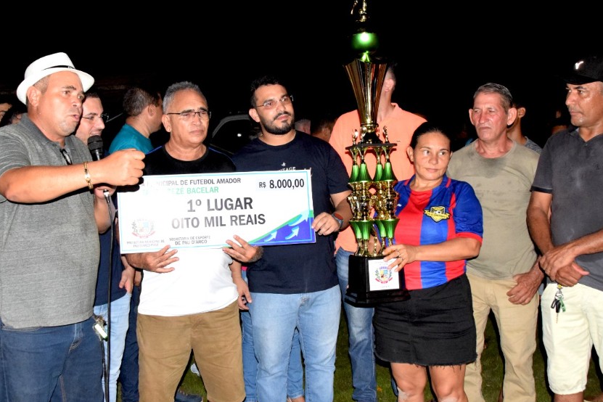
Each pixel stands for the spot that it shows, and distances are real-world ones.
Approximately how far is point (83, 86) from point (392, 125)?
2676 millimetres

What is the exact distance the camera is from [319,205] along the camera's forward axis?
439 cm

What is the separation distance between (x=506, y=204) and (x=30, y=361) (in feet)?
10.8

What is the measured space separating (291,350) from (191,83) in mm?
2480

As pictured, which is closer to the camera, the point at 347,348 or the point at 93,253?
the point at 93,253

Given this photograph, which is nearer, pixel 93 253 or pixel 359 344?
pixel 93 253

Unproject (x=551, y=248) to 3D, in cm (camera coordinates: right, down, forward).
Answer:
(167, 32, 394)

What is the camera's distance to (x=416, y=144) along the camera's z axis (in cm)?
392

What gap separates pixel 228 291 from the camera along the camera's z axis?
403 centimetres

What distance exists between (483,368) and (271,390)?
299cm

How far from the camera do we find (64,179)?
8.74 ft

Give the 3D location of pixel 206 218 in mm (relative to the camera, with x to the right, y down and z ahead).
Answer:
(-622, 111, 3797)

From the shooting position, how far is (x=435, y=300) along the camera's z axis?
12.5ft

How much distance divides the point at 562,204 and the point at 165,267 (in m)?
2.64

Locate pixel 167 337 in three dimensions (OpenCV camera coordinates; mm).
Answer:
(-895, 911, 3870)

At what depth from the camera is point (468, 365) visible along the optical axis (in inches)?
178

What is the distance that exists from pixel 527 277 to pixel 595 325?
0.57 m

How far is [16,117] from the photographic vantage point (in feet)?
17.2

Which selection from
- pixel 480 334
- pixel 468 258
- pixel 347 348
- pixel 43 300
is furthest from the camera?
pixel 347 348

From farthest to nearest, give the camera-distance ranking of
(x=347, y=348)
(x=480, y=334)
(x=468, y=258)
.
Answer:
(x=347, y=348) > (x=480, y=334) > (x=468, y=258)

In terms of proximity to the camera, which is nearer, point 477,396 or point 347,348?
point 477,396

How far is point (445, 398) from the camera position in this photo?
12.4 feet

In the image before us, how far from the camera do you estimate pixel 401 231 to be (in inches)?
153
